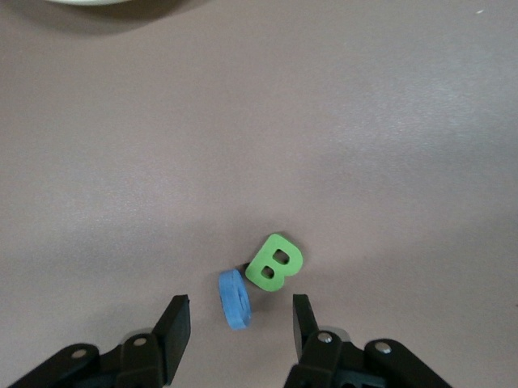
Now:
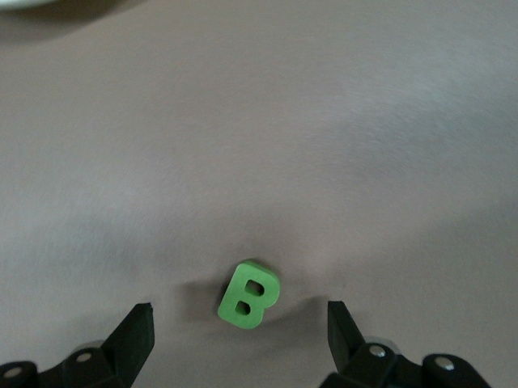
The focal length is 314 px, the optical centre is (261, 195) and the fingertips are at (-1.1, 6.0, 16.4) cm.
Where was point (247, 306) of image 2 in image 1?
[272, 271]
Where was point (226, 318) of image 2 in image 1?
[251, 279]
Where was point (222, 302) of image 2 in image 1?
[250, 265]
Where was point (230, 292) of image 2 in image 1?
[259, 257]
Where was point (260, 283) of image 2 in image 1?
[286, 253]
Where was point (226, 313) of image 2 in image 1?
[252, 274]
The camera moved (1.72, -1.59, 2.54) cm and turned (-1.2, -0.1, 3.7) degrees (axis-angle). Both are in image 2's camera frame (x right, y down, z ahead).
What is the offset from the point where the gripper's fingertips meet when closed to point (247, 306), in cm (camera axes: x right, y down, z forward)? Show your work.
In image 1: (272, 271)
Lens distortion: small
Corrected for the turn = (272, 271) rotated by (1.2, 0.1, -3.7) degrees = (277, 263)
Parallax in y = 263 - 306 = -43 px
Pixels from centre = 263 - 195 = 68 px
Depth = (focal length · move down - pixels from centre · move ahead) / parallax = (314 · (-1.59) - 68 · 2.54) / (-43) = (-499.26 - 172.72) / (-43) = -671.98 / (-43) = 15.6 cm
Right of the camera = (x - centre x) · depth / focal length = (247 - 261) · 15.6 / 314 = -0.7 cm
Down from the camera = (y - centre y) · depth / focal length = (306 - 195) · 15.6 / 314 = 5.5 cm
Offset = (right, down, depth) - fingertips = (-0.7, 5.5, 15.6) - (-1.1, 6.0, 16.4) = (0.4, -0.5, -0.8) cm
If I closed now, would that point be between the fingertips? yes
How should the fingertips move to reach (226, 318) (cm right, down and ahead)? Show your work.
In image 1: (251, 279)
Lens distortion: small
Corrected for the turn = (251, 279) rotated by (1.2, 0.1, -3.7) degrees = (257, 272)
Parallax in y = 272 - 318 = -46 px
Pixels from centre = 272 - 195 = 77 px
Depth = (focal length · move down - pixels from centre · move ahead) / parallax = (314 · (-1.59) - 77 · 2.54) / (-46) = (-499.26 - 195.58) / (-46) = -694.84 / (-46) = 15.1 cm
Right of the camera = (x - centre x) · depth / focal length = (226 - 261) · 15.1 / 314 = -1.7 cm
Down from the camera = (y - centre y) · depth / focal length = (318 - 195) · 15.1 / 314 = 5.9 cm
Offset = (right, down, depth) - fingertips = (-1.7, 5.9, 15.1) - (-1.1, 6.0, 16.4) = (-0.6, -0.1, -1.3) cm
If I closed now, would that point be between the fingertips? yes
